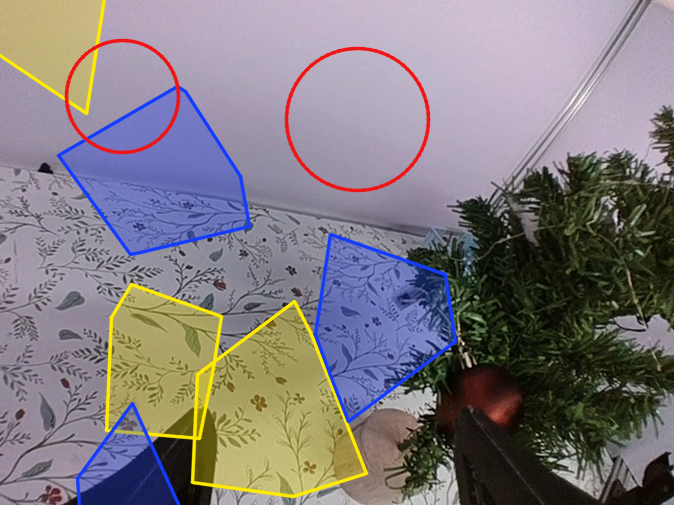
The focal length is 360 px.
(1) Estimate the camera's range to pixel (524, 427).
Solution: Maybe 162 mm.
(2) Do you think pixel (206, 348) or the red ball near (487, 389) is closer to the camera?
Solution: It's the red ball near (487, 389).
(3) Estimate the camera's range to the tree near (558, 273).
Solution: Somewhere near 165 mm.
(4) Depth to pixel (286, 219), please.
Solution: 587 mm, roughly.
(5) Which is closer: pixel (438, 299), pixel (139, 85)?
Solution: Pixel (438, 299) is the nearer one.
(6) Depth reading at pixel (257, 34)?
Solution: I'd say 401 mm.
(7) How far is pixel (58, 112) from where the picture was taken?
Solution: Somewhere near 346 mm.
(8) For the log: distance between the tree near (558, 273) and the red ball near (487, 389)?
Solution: Roughly 72 mm.
